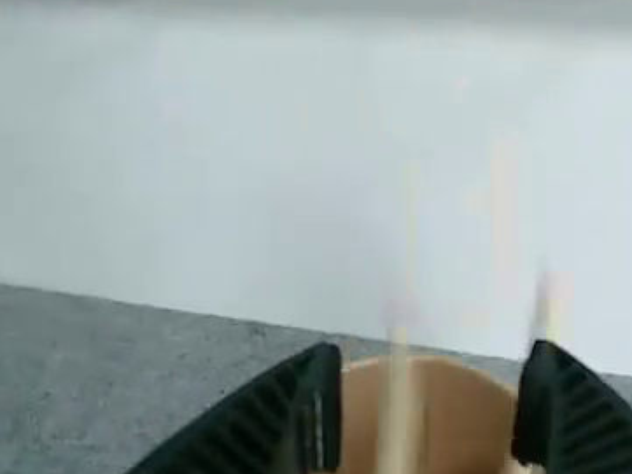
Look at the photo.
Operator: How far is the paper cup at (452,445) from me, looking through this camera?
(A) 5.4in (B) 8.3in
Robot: B
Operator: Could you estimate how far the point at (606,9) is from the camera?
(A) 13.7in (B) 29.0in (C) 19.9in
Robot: A
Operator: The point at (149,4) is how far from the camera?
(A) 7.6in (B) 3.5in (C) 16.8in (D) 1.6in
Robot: C
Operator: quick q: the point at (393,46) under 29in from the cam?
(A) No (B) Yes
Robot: B
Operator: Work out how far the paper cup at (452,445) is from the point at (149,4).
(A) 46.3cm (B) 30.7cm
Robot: B
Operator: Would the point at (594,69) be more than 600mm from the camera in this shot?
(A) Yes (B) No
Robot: B
